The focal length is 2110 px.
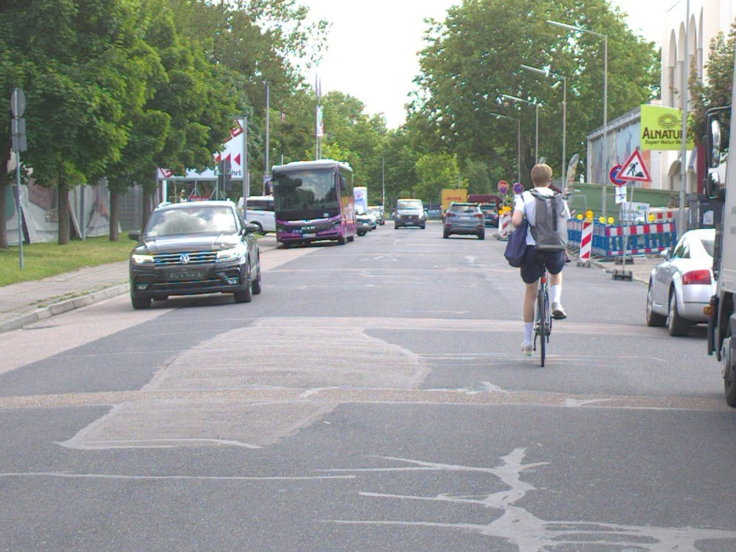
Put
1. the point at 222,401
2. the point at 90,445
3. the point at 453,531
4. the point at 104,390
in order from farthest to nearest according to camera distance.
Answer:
the point at 104,390 > the point at 222,401 > the point at 90,445 > the point at 453,531

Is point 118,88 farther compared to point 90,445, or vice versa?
point 118,88

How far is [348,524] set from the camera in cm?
986

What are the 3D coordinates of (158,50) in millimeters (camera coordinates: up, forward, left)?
(6926, 65390, 6486)

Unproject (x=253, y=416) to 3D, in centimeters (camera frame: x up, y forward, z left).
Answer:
(-97, 1471, 80)

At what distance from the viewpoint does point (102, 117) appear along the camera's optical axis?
52407 mm

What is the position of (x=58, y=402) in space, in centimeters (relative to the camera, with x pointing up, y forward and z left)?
(-96, 1620, 236)

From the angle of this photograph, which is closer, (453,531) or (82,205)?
(453,531)

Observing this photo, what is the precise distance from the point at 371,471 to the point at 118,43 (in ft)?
142

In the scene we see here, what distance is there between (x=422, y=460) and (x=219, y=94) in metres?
60.7

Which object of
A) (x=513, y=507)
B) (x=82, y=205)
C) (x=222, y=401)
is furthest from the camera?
(x=82, y=205)

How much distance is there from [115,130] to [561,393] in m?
37.5

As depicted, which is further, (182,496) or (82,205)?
(82,205)

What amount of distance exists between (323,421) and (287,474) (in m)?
2.76

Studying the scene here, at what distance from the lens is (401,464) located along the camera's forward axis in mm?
12163

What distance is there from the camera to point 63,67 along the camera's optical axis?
174 feet

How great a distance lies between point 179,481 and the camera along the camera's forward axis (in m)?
11.4

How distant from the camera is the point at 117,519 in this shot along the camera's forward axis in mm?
10010

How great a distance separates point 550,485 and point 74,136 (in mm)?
42286

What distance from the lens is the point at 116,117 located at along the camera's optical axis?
5288cm

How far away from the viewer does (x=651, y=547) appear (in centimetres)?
931

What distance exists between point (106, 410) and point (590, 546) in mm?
6653

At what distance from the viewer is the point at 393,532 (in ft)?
31.4
